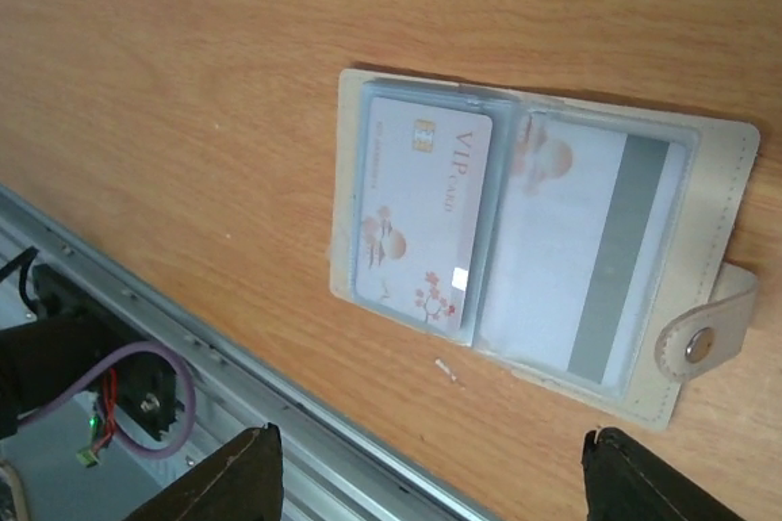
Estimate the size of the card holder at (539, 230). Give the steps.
Physical size ≈ 16.7 cm
Edges: (333, 223), (755, 283)
Size in the image = √((755 − 333)² + (283 − 223)²) = 426 px
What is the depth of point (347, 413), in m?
0.281
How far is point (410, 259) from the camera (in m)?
0.218
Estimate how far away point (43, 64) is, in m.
0.386
